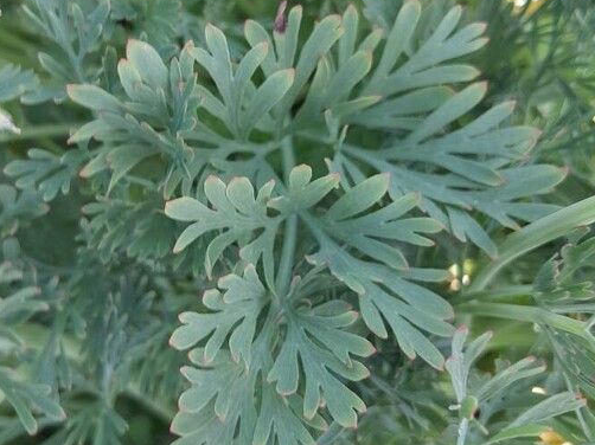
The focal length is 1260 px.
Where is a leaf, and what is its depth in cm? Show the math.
Location: (321, 361)
Opposite edges: (311, 309), (344, 426)
Apparent size = √((344 - 311)² + (426 - 309)²) = 122 px
Physical size ≈ 2.4 cm
Depth = focal length · physical size / apparent size = 1260 · 2.4 / 122 = 24.8 cm
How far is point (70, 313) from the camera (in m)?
0.298
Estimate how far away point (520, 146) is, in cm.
26.4
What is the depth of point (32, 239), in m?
0.325
